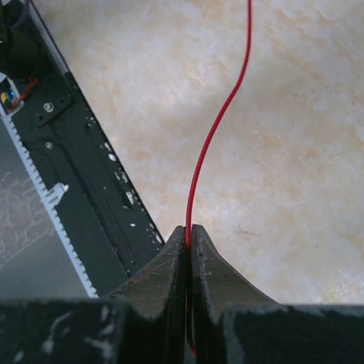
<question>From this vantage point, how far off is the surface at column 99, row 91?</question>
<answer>48.7 centimeters.</answer>
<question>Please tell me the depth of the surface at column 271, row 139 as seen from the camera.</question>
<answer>40.6 centimeters.</answer>
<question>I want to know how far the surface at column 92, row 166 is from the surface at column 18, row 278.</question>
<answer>19.6 centimeters.</answer>
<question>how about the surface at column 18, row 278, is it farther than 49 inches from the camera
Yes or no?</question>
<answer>No.</answer>
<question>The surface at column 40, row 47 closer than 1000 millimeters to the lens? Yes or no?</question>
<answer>Yes.</answer>
